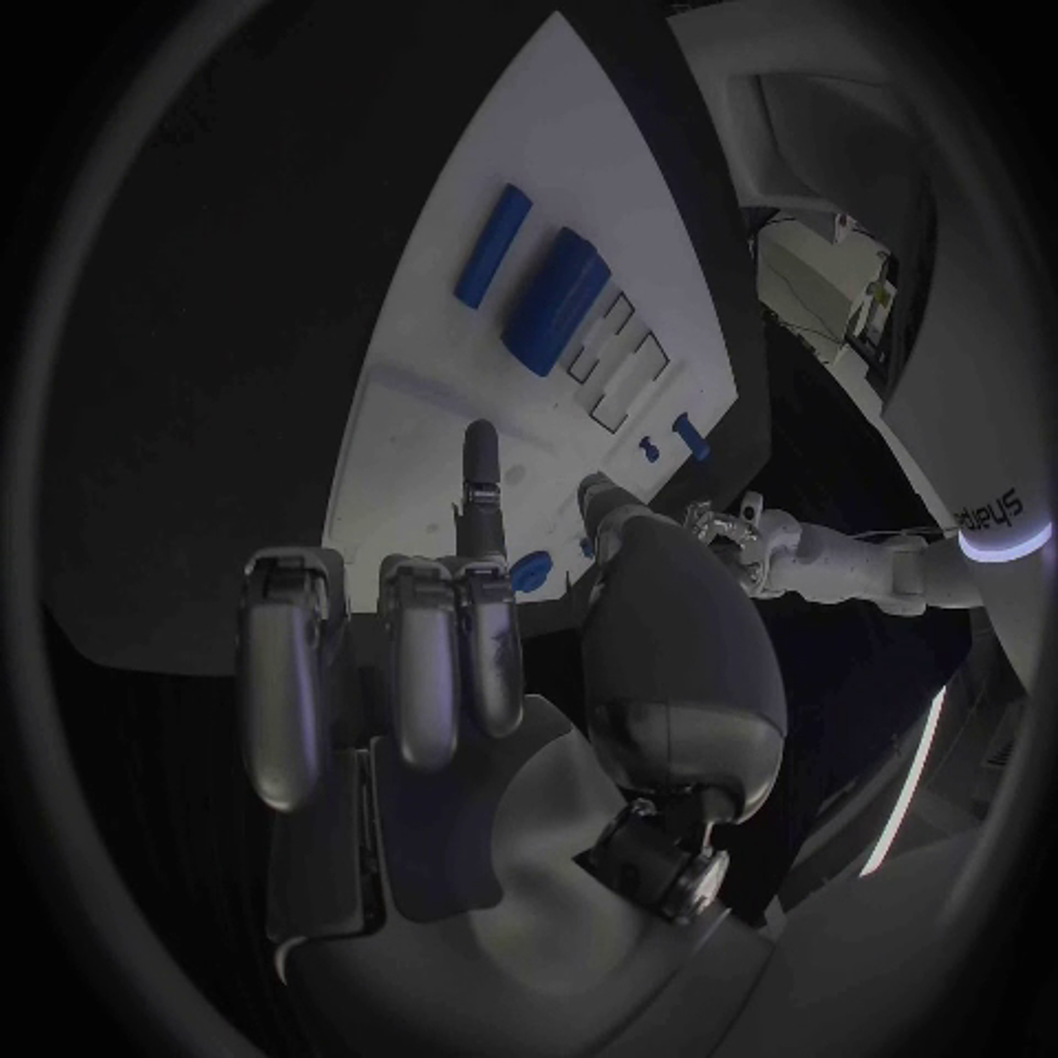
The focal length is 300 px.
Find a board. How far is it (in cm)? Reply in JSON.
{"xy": [474, 373], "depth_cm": 17.0}
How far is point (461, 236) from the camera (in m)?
0.115
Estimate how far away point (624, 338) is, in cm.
18.0
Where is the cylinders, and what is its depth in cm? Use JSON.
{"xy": [554, 289], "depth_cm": 12.7}
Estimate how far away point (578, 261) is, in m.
0.119
